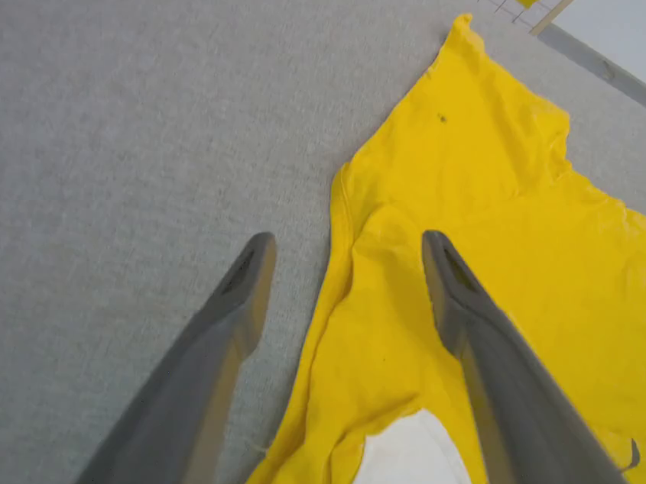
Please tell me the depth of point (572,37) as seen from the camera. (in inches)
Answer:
Approximately 38.4 inches
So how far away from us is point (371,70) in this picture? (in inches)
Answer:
Approximately 9.6 inches
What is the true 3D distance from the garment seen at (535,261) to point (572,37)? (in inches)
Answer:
Approximately 43.4 inches
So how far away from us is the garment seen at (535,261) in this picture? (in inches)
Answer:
Approximately 9.3 inches
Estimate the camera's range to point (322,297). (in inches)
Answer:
Approximately 7.2 inches
